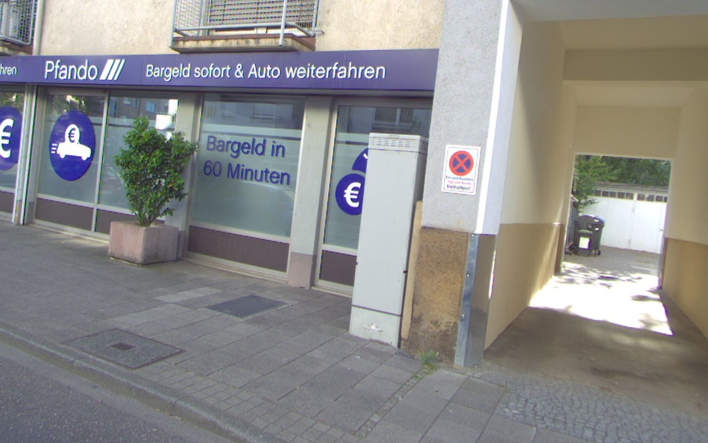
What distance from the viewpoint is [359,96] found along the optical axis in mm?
6451

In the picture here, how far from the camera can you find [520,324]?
6.91 meters

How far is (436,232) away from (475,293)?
1.94ft

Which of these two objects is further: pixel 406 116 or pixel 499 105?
pixel 406 116

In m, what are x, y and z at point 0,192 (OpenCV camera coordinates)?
(-6.77, -0.52, 9.80)

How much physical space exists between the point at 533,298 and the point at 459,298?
462cm

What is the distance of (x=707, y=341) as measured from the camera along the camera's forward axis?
24.1 ft

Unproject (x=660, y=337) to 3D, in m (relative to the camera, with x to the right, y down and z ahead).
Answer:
(3.90, 1.43, 7.15)

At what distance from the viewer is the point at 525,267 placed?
7.41 meters

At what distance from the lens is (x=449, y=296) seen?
4.70m

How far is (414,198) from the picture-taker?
4884 millimetres

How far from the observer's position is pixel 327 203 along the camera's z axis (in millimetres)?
6903

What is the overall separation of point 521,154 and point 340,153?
2.29 m

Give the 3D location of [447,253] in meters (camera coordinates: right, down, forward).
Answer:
(0.80, 0.27, 4.69)

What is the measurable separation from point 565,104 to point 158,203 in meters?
7.67

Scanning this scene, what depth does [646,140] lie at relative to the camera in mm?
13259

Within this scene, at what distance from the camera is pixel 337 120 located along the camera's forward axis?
6.82m

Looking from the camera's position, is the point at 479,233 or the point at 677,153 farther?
the point at 677,153

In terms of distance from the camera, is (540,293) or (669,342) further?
(540,293)

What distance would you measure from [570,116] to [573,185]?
2870 mm

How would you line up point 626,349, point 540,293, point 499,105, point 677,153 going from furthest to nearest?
point 677,153, point 540,293, point 626,349, point 499,105

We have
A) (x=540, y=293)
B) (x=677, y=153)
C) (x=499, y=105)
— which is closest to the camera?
(x=499, y=105)

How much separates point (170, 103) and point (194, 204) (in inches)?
116
